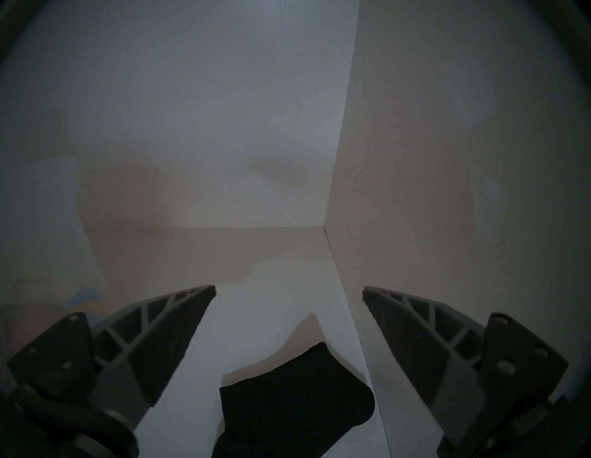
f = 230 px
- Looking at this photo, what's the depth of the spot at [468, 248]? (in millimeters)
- 145 millimeters
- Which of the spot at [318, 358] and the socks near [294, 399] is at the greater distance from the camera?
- The spot at [318, 358]
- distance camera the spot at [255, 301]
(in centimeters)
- 34.4 centimeters
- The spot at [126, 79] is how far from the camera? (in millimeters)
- 282 millimeters
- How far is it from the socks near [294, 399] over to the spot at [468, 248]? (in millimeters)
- 247 millimeters
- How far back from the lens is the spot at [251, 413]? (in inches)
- 8.9 inches
